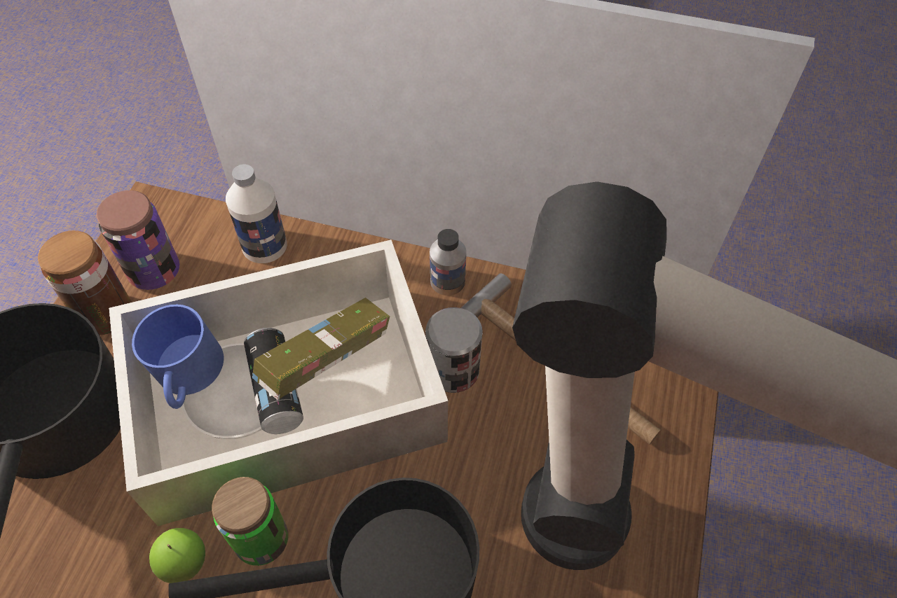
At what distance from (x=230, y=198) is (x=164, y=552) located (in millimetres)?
487

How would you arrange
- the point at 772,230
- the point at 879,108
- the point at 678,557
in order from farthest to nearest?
the point at 879,108 > the point at 772,230 > the point at 678,557

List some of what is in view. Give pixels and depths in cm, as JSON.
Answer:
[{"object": "jar", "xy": [82, 276], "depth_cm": 105.2}, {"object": "box", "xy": [319, 348], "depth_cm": 102.3}]

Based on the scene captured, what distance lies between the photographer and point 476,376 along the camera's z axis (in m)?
1.103

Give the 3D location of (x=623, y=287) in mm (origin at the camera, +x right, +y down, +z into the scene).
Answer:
(120, -8, 550)

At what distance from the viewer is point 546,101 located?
50.19 inches

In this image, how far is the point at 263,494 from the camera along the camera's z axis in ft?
2.937

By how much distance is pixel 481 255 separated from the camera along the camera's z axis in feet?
5.405

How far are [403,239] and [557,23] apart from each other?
2.101 feet

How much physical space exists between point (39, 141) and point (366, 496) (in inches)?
87.35

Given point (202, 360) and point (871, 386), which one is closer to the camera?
point (871, 386)

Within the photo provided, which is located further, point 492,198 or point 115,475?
point 492,198

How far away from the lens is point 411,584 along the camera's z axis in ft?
3.155

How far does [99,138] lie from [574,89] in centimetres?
194.3

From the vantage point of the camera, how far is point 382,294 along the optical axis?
1.185 meters

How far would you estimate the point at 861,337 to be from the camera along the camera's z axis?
2220 millimetres

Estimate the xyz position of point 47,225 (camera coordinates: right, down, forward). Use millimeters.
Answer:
(-1214, -224, 2427)

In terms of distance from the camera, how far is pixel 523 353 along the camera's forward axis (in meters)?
1.147
